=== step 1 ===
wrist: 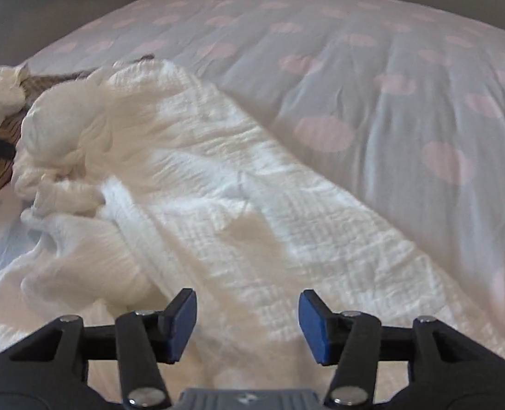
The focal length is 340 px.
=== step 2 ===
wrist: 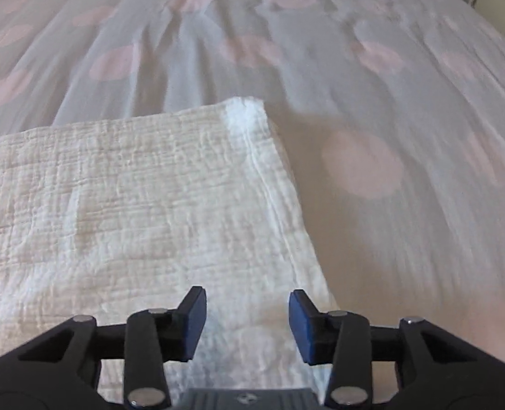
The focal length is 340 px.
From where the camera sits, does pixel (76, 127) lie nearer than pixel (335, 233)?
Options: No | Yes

No

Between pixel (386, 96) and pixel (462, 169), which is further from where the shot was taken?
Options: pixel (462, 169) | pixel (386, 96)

pixel (386, 96)

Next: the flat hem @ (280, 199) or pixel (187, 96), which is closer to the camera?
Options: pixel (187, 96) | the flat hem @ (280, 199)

the flat hem @ (280, 199)

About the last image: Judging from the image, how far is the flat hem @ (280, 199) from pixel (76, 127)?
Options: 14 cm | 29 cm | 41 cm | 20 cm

20 cm

